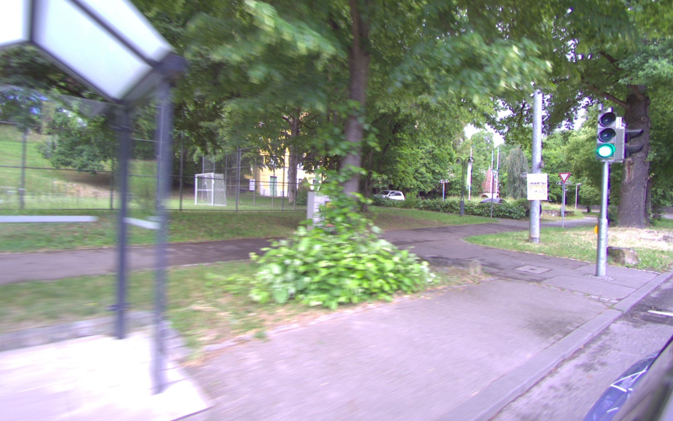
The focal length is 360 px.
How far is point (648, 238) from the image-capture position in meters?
13.3

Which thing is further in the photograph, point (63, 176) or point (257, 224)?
point (63, 176)

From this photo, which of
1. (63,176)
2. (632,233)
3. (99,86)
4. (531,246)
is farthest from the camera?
(63,176)

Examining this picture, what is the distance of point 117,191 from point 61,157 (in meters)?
25.9

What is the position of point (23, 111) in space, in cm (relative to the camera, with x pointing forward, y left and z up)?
(6362, 5586, 1702)

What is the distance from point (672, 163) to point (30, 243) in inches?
1255

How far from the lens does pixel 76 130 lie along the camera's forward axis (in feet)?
41.0

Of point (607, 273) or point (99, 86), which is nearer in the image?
point (99, 86)

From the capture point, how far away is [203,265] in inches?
262

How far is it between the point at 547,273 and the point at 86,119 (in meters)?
13.7

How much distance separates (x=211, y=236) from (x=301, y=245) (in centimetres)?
646

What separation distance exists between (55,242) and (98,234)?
1018mm

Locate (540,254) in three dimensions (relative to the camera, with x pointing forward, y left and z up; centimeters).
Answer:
(994, -552, -113)

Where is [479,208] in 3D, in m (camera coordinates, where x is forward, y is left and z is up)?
(29.31, -11.44, 0.16)

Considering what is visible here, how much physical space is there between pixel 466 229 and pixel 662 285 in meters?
8.95

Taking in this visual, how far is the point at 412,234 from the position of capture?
44.5ft

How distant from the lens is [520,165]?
56750mm

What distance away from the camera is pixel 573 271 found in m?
7.86

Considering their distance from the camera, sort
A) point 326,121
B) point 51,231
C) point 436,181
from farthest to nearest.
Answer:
1. point 436,181
2. point 51,231
3. point 326,121

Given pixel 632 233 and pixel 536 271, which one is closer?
pixel 536 271

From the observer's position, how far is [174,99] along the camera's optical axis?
2.62 m

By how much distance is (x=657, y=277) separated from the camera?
7.56 meters

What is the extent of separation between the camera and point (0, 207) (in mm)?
12849
